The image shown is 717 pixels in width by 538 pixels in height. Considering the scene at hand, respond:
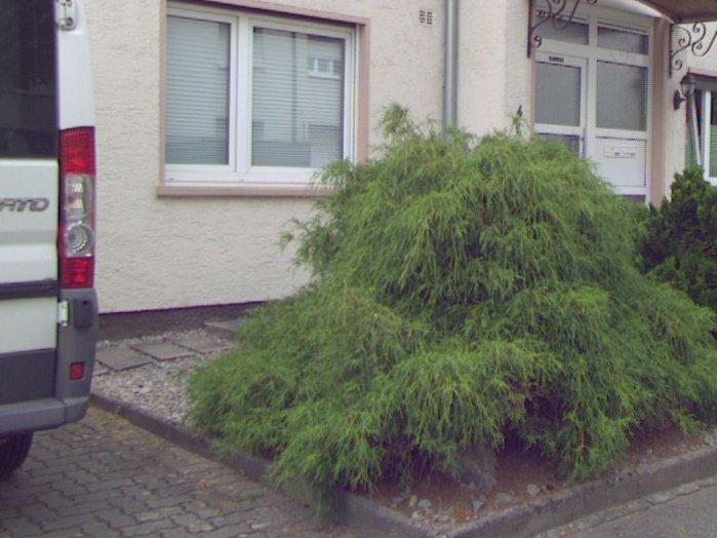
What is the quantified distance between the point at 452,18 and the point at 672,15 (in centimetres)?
262

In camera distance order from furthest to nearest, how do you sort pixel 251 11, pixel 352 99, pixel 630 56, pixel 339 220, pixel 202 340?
pixel 630 56
pixel 352 99
pixel 251 11
pixel 202 340
pixel 339 220

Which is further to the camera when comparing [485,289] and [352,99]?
[352,99]

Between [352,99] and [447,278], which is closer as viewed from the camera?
[447,278]

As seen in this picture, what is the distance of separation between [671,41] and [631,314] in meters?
6.03

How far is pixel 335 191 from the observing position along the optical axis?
5.28 m

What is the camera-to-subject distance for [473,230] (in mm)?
4544

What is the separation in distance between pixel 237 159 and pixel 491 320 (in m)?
4.04

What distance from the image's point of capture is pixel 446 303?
4514 millimetres

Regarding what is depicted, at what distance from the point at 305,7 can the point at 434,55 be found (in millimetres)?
1449

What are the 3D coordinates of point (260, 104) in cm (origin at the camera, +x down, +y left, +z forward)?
(-128, 78, 816)

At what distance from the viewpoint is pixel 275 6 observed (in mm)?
7971

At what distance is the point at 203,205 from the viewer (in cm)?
764

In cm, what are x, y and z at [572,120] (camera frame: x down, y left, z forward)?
(-134, -202, 943)

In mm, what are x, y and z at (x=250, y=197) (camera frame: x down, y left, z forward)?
(-537, 826, 7918)

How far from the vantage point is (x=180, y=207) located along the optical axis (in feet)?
24.6

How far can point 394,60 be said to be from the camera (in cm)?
870

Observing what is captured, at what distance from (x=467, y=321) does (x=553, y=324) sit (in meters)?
0.37

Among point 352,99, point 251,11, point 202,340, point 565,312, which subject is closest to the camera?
point 565,312

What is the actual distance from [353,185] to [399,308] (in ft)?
3.00

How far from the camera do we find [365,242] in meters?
4.76

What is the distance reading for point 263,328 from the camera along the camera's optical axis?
208 inches

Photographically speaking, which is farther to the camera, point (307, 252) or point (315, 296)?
point (307, 252)
